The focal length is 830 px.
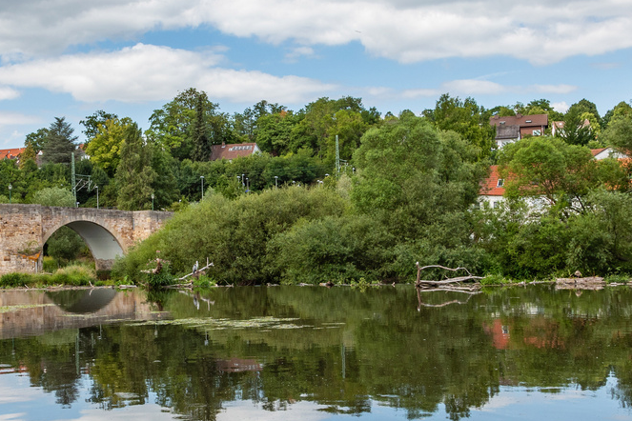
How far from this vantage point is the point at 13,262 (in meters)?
40.4

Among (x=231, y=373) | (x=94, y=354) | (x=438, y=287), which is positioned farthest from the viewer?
(x=438, y=287)

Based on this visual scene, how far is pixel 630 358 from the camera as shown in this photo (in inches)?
444

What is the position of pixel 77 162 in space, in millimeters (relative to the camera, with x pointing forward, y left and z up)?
(76936, 22824, 4595)

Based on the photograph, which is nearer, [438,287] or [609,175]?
[438,287]

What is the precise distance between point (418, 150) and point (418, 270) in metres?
5.20

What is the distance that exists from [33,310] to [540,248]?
18.3 metres

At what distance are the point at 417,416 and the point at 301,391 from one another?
166 centimetres

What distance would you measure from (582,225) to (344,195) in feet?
33.2

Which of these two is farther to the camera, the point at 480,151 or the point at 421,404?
the point at 480,151

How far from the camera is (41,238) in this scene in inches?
1642

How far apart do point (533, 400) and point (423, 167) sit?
22743 millimetres

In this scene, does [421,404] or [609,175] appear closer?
[421,404]

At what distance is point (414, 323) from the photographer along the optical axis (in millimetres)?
16351

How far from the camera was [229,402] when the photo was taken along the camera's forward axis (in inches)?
330

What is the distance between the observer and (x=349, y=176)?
40289 mm

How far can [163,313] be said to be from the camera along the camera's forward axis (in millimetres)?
20047

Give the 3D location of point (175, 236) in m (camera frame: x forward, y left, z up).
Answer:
(33.24, 5.75, -1.07)

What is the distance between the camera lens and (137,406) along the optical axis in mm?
8309

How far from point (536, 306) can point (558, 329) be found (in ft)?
17.6

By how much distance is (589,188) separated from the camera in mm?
33326

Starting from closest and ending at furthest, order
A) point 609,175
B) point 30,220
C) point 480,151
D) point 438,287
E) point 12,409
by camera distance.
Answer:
point 12,409
point 438,287
point 609,175
point 30,220
point 480,151

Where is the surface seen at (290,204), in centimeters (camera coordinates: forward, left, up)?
(3327, 112, 24)
